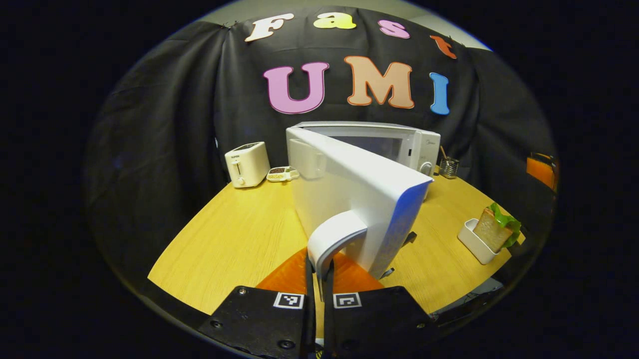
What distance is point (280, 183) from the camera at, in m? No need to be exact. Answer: 0.58 m
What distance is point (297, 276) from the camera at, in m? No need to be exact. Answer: 0.09 m
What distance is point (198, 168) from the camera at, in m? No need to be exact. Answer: 0.56 m
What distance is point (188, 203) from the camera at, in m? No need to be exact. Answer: 0.50 m
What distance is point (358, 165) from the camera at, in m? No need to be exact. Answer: 0.10 m
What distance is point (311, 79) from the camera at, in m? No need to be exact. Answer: 0.57 m
